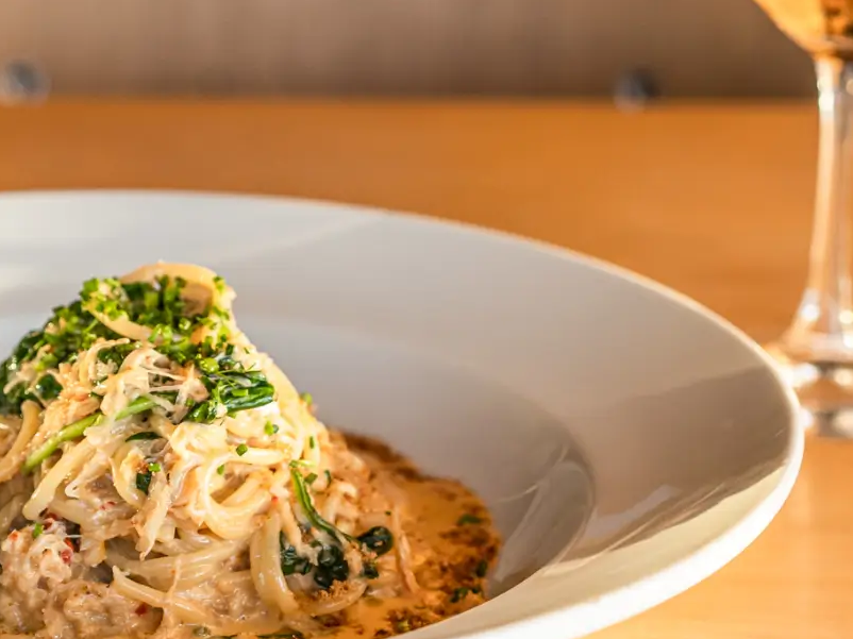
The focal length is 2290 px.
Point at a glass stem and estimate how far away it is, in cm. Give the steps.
Position in the image: (833, 217)
Endpoints: (822, 357), (843, 59)
Span in pixels = √((843 - 822)² + (357 - 59)²) = 299 px
True span ≈ 7.8 cm
Distance from the camera = focal length · true span / span in pixels = 2290 · 7.8 / 299 = 59.7 cm
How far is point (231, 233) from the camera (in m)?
0.589
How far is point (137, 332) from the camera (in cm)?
49.1
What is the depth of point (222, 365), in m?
0.489
